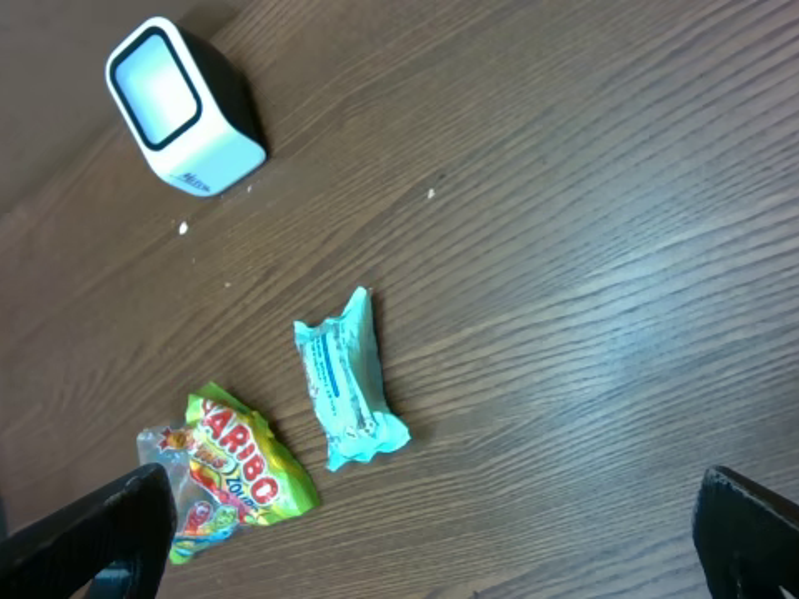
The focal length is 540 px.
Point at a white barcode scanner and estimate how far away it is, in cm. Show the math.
Pixel: (178, 89)
Endpoints: (136, 138), (235, 71)
Size in the image = √((235 - 136)² + (138 - 71)²) = 120 px
Real size ≈ 10.5 cm
Distance from the camera = focal length × real size / size in the image = 540 × 10.5 / 120 = 47.2 cm
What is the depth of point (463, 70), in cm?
40.6
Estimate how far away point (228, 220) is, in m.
0.502
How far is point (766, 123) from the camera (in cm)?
31.4
